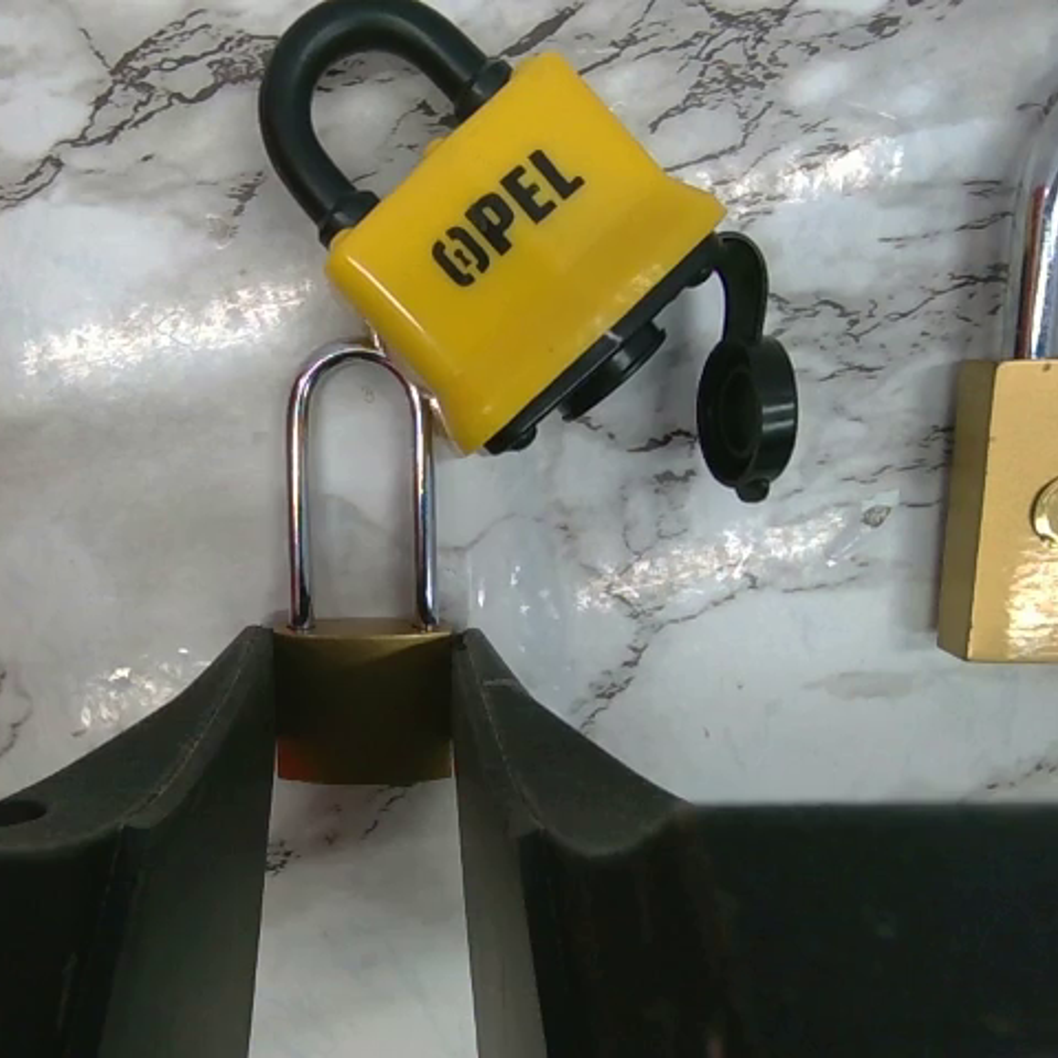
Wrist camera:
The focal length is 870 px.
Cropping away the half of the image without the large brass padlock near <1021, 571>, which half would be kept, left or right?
Right.
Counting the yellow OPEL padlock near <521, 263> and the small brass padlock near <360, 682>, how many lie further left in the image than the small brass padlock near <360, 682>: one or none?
None.
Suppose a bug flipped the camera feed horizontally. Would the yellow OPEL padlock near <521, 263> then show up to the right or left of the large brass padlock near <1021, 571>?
Right.
